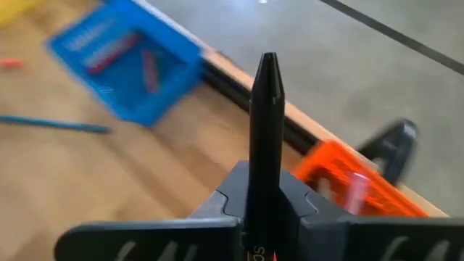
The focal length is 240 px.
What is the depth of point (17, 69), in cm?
31.8
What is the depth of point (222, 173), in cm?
25.9
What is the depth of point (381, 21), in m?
1.124
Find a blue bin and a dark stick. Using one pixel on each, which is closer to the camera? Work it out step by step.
Blue bin: at (119, 22), depth ≈ 30.5 cm
Dark stick: at (268, 98), depth ≈ 6.4 cm
Depths: 6.4 < 30.5
Answer: dark stick
